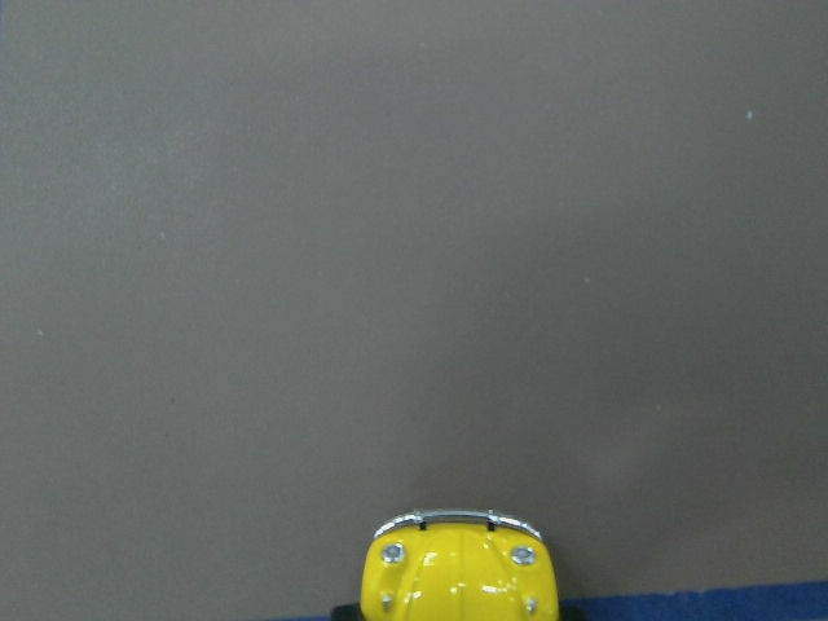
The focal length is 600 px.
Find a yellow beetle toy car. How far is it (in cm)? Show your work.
Location: (441, 563)
Endpoints: (365, 565), (551, 565)
Apparent size = 551 - 365 = 186 px
True size ≈ 4.4 cm
Depth = focal length * true size / apparent size = 600 * 4.4 / 186 = 14.2 cm
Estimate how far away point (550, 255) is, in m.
0.182
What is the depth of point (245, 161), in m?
0.189
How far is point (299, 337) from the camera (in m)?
0.180
